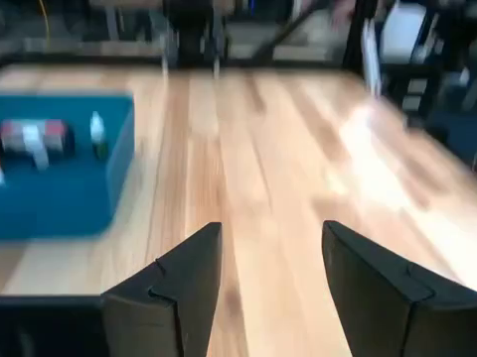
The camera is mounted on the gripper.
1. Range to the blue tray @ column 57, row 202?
0.255 m
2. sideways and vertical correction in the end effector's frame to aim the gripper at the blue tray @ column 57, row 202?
Left by 0.161 m, then down by 0.048 m
